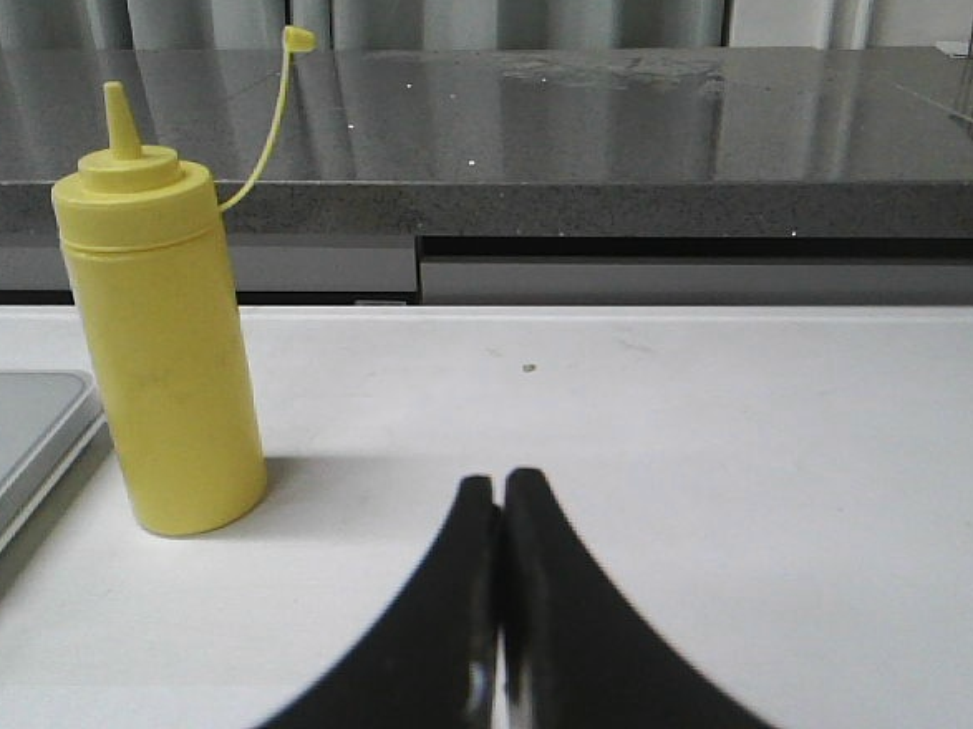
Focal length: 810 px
Operator: from the fingertips, is the scale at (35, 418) under 90 cm away
True or false?
Robot: True
Operator: How far is the bottle at (143, 232) from where the fingertips are, in cm? Just the number.
Robot: 25.1
